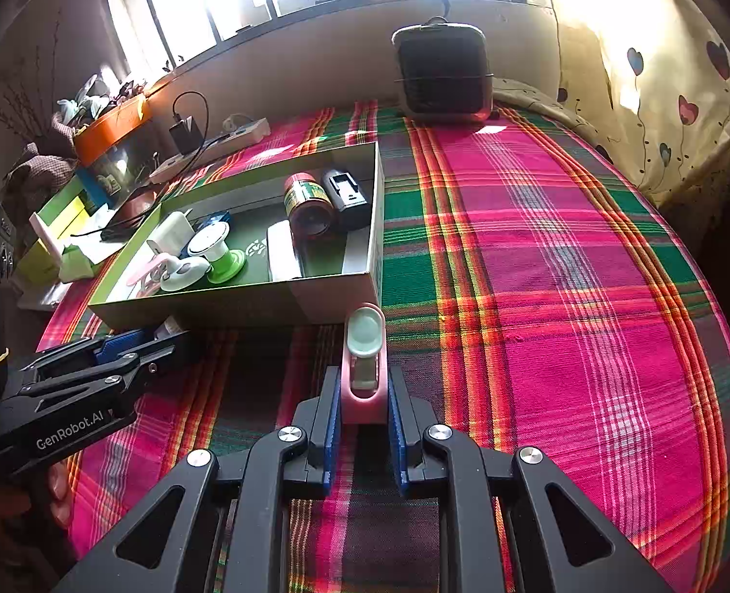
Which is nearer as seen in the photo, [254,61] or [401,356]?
[401,356]

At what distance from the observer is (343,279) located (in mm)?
128

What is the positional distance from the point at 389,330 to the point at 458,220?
0.315 feet

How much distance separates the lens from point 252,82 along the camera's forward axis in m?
0.47

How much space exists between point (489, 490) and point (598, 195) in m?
0.25

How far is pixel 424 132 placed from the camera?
30.6 cm

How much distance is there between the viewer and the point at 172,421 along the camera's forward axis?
13.4 cm

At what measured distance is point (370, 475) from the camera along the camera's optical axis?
0.343ft

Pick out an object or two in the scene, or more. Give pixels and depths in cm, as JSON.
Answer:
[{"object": "pale green disc", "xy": [364, 337], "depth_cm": 12.1}]

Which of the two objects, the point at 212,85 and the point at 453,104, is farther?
the point at 212,85

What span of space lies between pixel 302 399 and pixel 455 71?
0.36 metres

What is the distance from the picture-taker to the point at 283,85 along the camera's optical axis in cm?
47.2

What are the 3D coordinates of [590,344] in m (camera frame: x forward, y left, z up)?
(0.116, -0.112, -0.023)

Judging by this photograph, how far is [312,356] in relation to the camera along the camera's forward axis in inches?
5.78

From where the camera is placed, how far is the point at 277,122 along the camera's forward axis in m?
0.49

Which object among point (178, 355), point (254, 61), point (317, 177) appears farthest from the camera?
point (254, 61)

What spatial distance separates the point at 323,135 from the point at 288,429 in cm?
39.4

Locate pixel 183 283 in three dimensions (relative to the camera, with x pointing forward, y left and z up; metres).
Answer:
(0.179, 0.125, 0.009)
